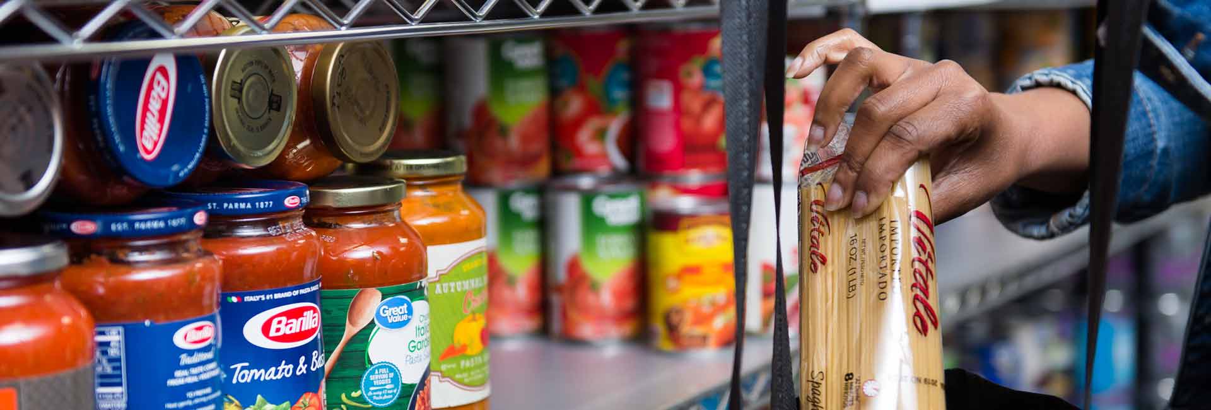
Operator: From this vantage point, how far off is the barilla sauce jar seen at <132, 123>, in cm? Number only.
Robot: 73.2
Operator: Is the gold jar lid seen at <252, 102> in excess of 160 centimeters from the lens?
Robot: Nope
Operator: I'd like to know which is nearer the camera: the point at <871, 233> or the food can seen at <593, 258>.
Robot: point at <871, 233>
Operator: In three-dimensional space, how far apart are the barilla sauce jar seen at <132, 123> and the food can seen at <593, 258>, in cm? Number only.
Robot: 54.9
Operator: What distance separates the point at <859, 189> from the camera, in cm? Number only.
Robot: 75.7
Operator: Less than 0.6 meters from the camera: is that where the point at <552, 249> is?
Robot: Nope
